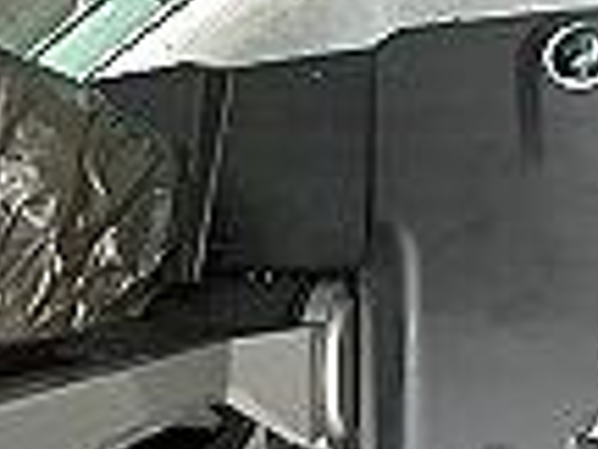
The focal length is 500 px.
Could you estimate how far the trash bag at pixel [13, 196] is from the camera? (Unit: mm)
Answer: 297
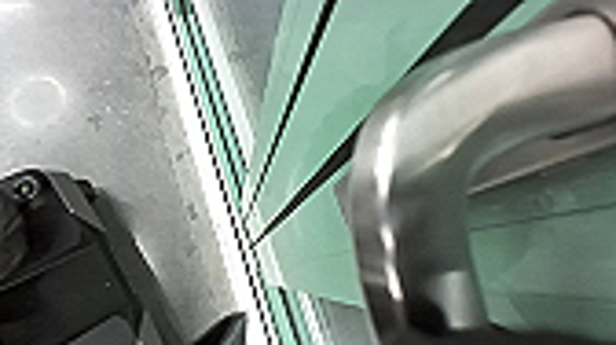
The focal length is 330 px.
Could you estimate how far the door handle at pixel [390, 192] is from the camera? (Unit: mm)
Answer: 69
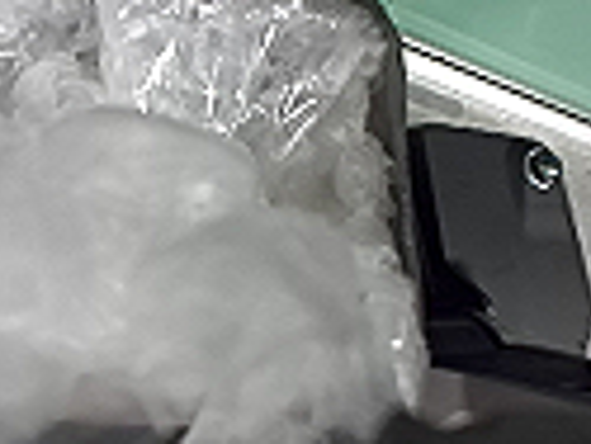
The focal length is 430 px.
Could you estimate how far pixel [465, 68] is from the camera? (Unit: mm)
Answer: 931
